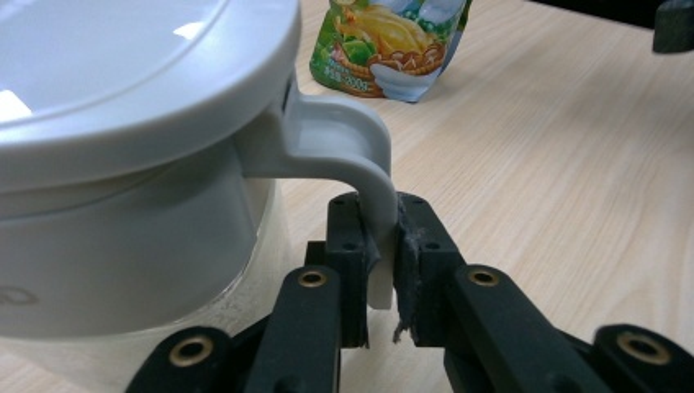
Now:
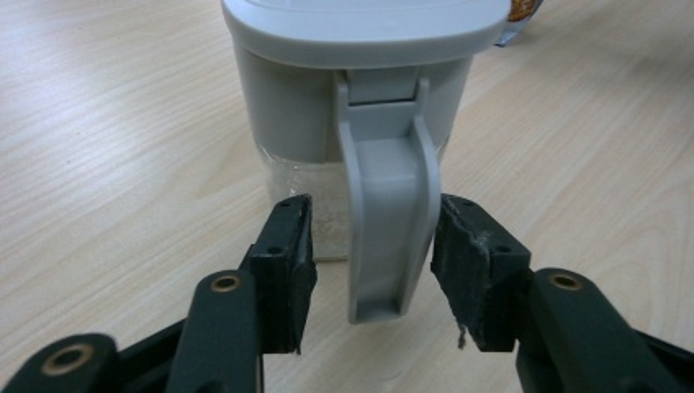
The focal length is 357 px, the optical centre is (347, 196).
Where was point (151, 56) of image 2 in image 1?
out of view
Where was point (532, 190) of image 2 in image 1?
hidden
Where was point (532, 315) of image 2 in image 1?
on the gripper
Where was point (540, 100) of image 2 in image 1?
[462, 175]
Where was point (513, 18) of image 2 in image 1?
[419, 72]
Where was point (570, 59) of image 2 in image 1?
[497, 112]
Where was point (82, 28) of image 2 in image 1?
out of view
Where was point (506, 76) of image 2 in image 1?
[420, 147]
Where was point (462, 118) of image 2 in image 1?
hidden
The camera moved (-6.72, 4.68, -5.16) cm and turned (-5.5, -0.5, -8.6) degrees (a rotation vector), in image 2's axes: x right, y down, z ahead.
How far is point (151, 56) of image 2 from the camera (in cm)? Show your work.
Same point in image 1: out of view, so can't triangulate
Depth ≈ 27.0 cm
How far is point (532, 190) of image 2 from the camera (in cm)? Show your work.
Same point in image 1: hidden, so can't triangulate
Depth ≈ 19.8 cm
